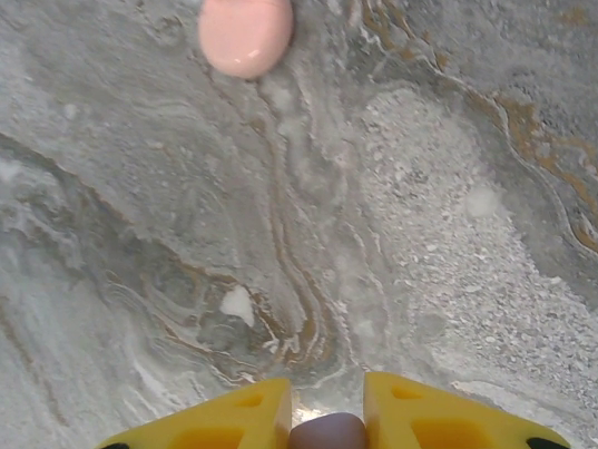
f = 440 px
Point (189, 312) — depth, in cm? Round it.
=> 24
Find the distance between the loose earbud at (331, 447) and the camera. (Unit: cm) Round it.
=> 9
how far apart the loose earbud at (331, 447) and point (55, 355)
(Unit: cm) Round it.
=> 27
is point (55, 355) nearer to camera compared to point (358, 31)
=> no
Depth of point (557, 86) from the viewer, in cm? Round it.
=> 16
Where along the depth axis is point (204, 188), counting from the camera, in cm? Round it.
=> 24
